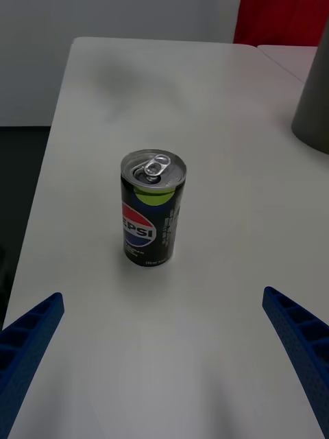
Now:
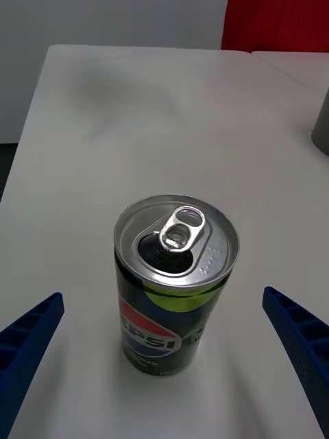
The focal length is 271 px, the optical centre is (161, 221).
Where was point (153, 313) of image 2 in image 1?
[140, 207]
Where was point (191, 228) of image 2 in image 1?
[162, 165]
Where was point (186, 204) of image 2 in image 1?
[161, 154]
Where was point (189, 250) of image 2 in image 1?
[159, 175]
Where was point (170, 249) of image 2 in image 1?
[149, 174]
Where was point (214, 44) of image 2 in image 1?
[227, 38]
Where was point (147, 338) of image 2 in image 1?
[137, 229]
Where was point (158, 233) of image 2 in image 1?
[144, 167]
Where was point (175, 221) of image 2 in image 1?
[154, 161]
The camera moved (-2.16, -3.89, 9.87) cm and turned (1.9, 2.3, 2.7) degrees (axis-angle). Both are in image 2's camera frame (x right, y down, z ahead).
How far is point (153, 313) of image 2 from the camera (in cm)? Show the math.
In image 1: (140, 207)
Lens distortion: small
Without the rotation = (140, 207) rotated by (-1.9, -2.3, -2.7) degrees = (129, 217)
Parallax in y = 217 - 313 = -96 px
Pixels from centre = 217 - 221 = -4 px
Depth = (focal length × move down - pixels from centre × move ahead) / parallax = (271 × (-3.89) - (-4) × 9.87) / (-96) = (-1054.19 - (-39.48)) / (-96) = -1014.71 / (-96) = 10.6 cm
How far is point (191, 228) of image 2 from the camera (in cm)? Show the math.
In image 1: (162, 165)
Lens distortion: small
Without the rotation = (162, 165) rotated by (-1.9, -2.3, -2.7) degrees = (149, 175)
Parallax in y = 175 - 228 = -53 px
Pixels from centre = 175 - 221 = -46 px
Depth = (focal length × move down - pixels from centre × move ahead) / parallax = (271 × (-3.89) - (-46) × 9.87) / (-53) = (-1054.19 - (-454.02)) / (-53) = -600.17 / (-53) = 11.3 cm
